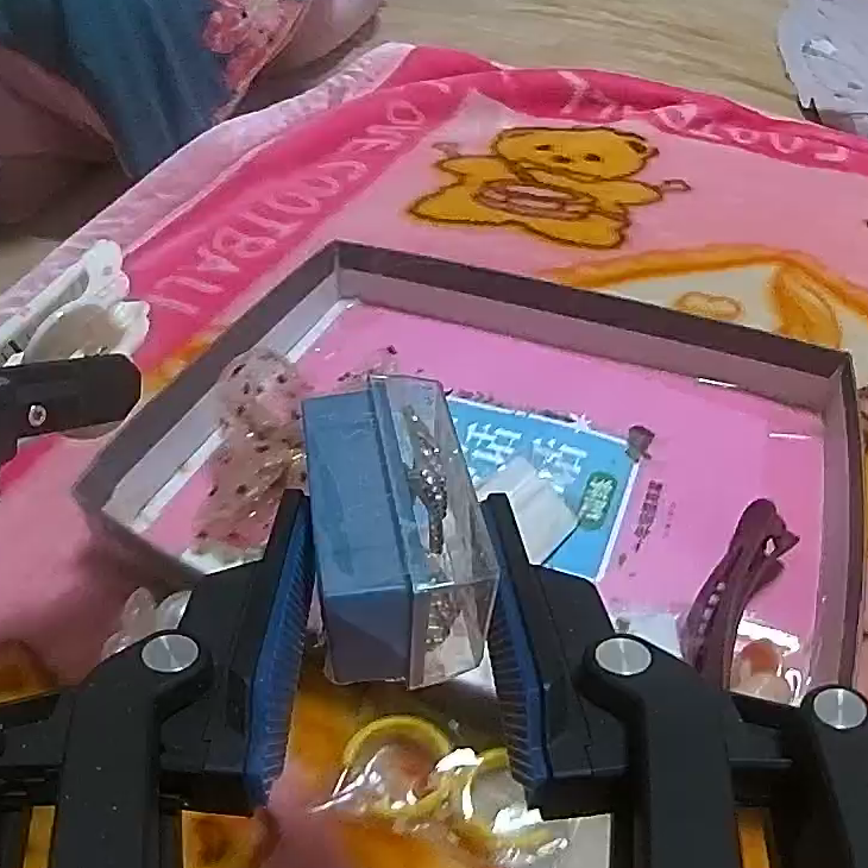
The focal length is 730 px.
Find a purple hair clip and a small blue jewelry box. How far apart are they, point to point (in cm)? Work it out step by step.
Purple hair clip: at (741, 558), depth ≈ 24.9 cm
Small blue jewelry box: at (389, 547), depth ≈ 9.9 cm
Offset in the image plane ≈ 14.6 cm
Depth offset = 24.9 − 9.9 = 15.0 cm
Straight-line distance = √(offset in the image plane² + depth offset²) = √(14.6² + 15.0²) = 20.9 cm
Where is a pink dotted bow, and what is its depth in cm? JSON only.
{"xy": [252, 435], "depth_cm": 31.5}
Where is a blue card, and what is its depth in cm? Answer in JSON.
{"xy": [560, 475], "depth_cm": 31.5}
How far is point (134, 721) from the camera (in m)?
0.07
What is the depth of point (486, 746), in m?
0.21
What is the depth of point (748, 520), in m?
0.27
